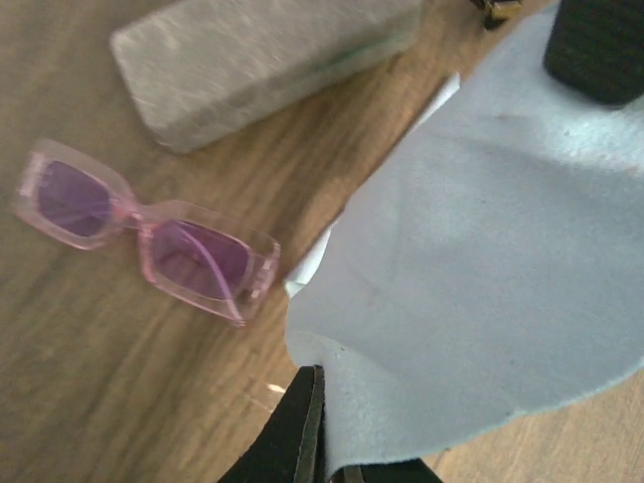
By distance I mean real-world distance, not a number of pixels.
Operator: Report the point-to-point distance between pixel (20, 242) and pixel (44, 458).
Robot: The distance is about 11.7 cm.
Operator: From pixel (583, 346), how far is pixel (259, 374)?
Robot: Close to 16.4 cm.
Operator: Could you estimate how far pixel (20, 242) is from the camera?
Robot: Somewhere near 22.3 cm.
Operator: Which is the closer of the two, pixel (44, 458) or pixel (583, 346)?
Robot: Pixel (583, 346) is nearer the lens.
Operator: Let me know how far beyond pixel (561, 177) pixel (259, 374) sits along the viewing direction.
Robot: About 13.1 cm.
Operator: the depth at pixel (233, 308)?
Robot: Looks like 20.7 cm.
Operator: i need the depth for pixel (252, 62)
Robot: About 20.0 cm from the camera.
